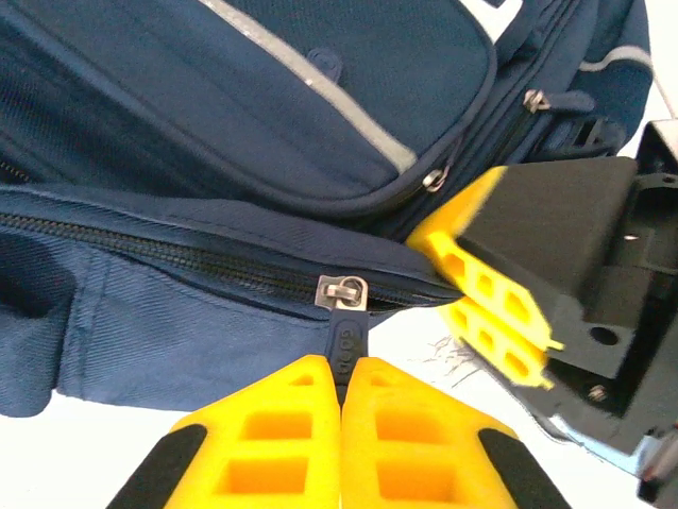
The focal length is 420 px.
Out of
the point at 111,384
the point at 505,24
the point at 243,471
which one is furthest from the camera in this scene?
the point at 505,24

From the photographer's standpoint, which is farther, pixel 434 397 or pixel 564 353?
pixel 564 353

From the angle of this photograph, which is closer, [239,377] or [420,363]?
[239,377]

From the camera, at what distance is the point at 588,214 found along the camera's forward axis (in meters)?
0.11

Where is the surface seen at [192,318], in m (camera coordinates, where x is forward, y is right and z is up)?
(0.136, -0.048, -0.021)

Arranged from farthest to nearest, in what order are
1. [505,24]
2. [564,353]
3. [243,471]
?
1. [505,24]
2. [564,353]
3. [243,471]

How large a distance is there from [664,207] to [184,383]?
167 mm

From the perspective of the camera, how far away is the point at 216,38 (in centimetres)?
14.3

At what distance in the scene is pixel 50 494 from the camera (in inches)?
6.18

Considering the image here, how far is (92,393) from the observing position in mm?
149

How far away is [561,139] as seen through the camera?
0.663 ft

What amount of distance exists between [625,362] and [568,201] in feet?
0.15

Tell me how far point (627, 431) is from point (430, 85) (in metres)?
0.14

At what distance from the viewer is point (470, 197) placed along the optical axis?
5.10 inches

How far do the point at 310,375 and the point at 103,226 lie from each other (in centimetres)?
6.8

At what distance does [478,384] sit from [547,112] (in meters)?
0.14

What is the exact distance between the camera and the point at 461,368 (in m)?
0.23

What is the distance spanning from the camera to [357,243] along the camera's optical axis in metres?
0.12

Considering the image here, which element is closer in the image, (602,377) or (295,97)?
(602,377)

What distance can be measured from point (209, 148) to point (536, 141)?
0.15 metres

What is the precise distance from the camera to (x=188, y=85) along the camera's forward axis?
0.14 metres

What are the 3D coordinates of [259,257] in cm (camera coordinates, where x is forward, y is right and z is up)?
(11.5, -2.2, -0.1)

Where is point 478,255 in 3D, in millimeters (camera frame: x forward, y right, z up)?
(114, 38, 0)
